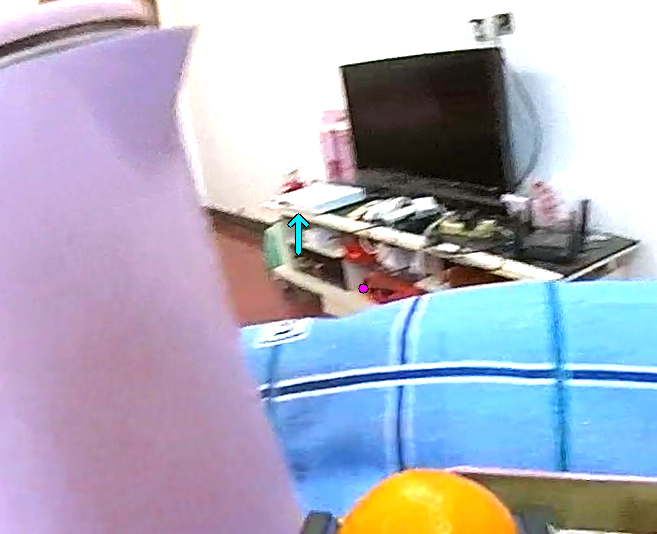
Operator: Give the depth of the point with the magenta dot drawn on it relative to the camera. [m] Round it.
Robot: 2.1
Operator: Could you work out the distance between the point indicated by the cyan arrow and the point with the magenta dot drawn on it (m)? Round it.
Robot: 0.4
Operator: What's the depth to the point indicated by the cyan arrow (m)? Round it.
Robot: 2.2
